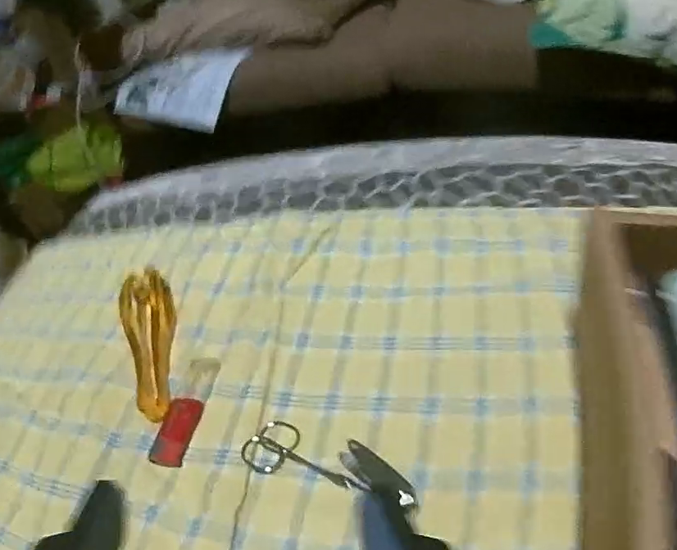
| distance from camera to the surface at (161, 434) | 28.4 centimetres |
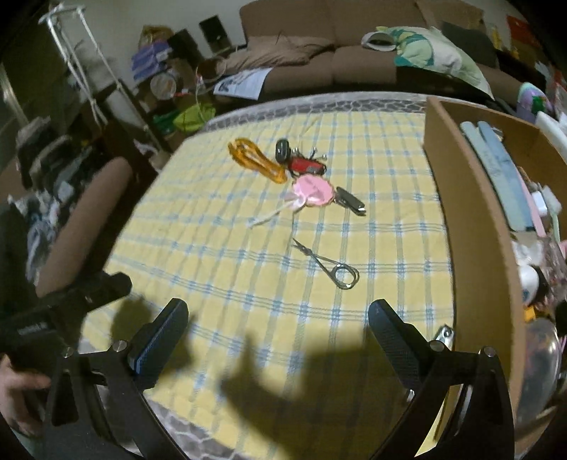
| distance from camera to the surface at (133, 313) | 23.7 centimetres |
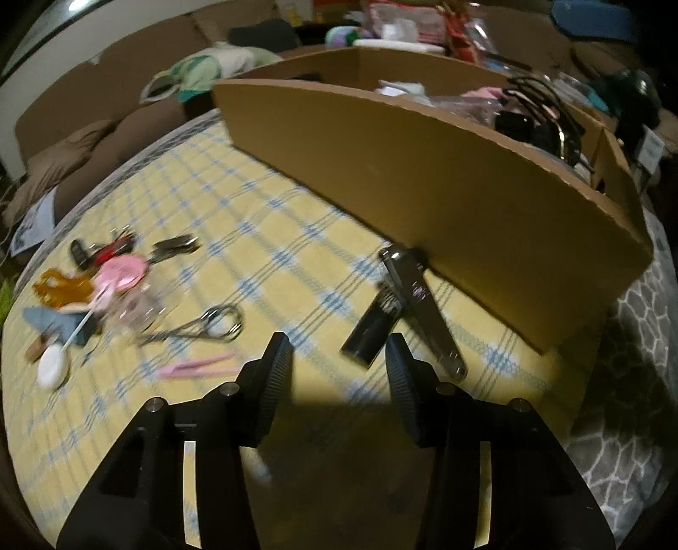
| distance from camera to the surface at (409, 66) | 24.8 centimetres |
